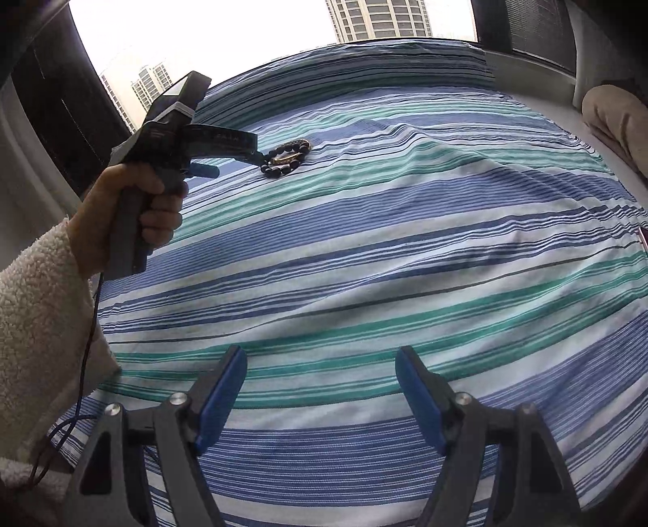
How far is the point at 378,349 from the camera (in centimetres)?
14.9

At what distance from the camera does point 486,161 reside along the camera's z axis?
0.208 meters

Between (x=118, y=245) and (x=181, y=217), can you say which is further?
(x=181, y=217)

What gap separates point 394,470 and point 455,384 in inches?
2.39

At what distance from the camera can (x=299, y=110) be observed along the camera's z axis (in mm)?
469

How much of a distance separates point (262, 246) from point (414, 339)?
15.9cm

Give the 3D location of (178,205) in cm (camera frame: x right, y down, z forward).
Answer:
(-13.5, -7.0, 20.1)

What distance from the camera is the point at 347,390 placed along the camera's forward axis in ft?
0.458

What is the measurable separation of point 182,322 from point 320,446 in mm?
165

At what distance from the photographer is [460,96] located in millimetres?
361

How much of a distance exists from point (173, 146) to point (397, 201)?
0.682 feet

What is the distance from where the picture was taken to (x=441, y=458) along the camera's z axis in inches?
3.89

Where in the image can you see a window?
(242, 32)

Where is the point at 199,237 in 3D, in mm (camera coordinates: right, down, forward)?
(-149, -51, 277)

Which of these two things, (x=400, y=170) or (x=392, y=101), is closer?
(x=400, y=170)

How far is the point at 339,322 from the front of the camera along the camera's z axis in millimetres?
166

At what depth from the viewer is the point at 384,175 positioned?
24.6 centimetres
